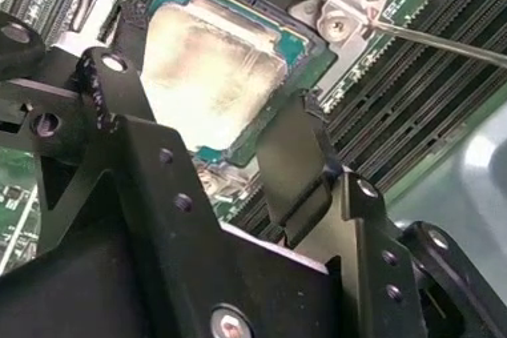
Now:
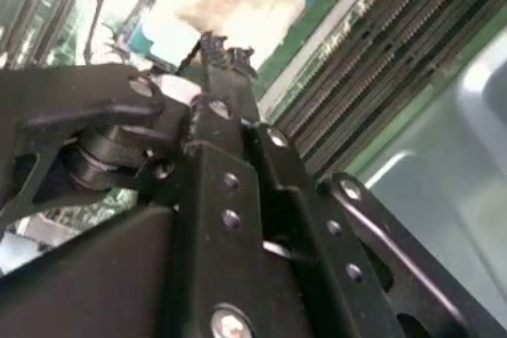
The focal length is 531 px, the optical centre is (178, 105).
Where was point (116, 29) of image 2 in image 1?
hidden
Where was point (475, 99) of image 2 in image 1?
[481, 173]
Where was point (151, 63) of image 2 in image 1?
hidden
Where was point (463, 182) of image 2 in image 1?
hidden
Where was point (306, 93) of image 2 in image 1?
hidden
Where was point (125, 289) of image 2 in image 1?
on the gripper
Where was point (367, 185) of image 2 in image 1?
hidden
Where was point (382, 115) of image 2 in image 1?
[378, 182]
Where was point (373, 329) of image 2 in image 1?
on the gripper
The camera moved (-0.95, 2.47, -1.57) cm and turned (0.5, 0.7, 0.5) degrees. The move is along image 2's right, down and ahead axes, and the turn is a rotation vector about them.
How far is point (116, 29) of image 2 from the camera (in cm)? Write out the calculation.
Match in image 1: hidden, so can't triangulate
Depth by eye ≈ 18.0 cm
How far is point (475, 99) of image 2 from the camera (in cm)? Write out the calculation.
Match in image 1: (481, 173)
Lens distortion: small
Without the rotation = (481, 173) rotated by (-0.5, -0.7, -0.5) degrees = (473, 175)
Shift in y = 175 − 99 = 76 px
Pixels from centre = 175 − 105 = 70 px
Depth = (focal length × move down − pixels from centre × move ahead) / shift = (531 × 2.47 − 70 × (-1.57)) / 76 = (1311.57 − (-109.9)) / 76 = 1421.47 / 76 = 18.7 cm
